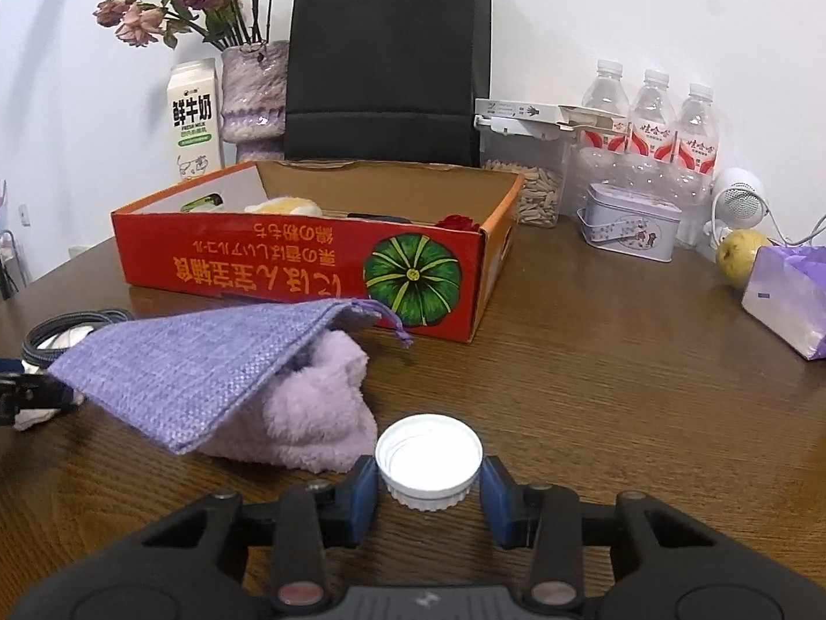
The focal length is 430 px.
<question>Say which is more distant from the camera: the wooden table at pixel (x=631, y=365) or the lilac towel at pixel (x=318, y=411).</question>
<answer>The wooden table.</answer>
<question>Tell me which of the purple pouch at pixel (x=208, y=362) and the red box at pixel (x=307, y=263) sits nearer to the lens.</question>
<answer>The purple pouch.</answer>
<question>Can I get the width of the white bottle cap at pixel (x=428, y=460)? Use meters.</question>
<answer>0.032 meters.</answer>
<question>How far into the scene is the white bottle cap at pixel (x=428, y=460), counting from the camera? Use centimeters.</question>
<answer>13.2 centimeters.</answer>
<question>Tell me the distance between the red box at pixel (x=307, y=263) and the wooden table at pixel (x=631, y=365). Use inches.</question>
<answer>8.6 inches.</answer>
